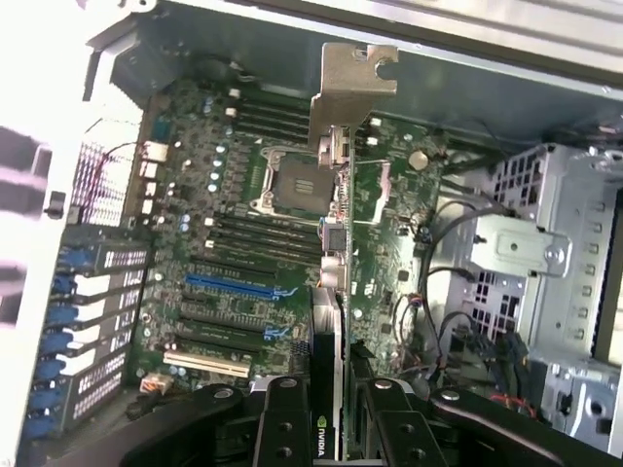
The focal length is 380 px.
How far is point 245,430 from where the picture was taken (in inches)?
3.72

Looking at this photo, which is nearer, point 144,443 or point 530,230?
point 144,443

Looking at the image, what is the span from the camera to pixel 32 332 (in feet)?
0.796

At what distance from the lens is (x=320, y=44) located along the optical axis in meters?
0.280

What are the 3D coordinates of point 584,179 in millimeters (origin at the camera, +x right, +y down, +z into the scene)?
(239, -51, 331)

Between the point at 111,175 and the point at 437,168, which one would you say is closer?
the point at 111,175

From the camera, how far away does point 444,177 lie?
42.3 cm

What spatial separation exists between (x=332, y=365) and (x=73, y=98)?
0.258 m

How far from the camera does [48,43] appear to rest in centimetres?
41.6

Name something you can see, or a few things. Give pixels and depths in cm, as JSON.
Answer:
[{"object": "motherboard", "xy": [234, 195], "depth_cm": 39.5}, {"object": "gpu", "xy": [332, 293], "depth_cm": 15.1}]

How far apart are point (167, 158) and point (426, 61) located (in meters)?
0.251

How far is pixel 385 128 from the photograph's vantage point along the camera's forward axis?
1.335ft

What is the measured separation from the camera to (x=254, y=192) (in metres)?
0.400

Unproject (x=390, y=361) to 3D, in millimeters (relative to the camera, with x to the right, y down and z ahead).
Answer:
(84, 130, 402)

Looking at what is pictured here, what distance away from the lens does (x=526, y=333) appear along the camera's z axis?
0.329m

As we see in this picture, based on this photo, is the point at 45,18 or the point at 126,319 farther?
the point at 45,18

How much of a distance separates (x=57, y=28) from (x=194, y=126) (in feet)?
0.636

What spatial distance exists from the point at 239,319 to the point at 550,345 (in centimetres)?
29.0
